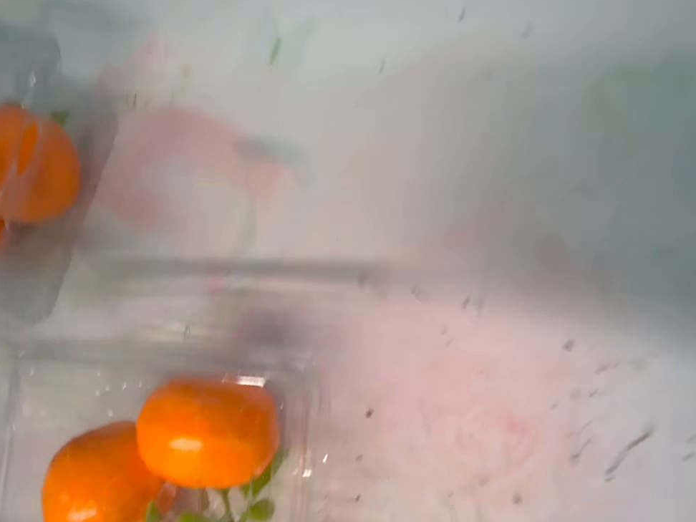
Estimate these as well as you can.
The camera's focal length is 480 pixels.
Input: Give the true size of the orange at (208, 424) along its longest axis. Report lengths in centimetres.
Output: 6.5 cm
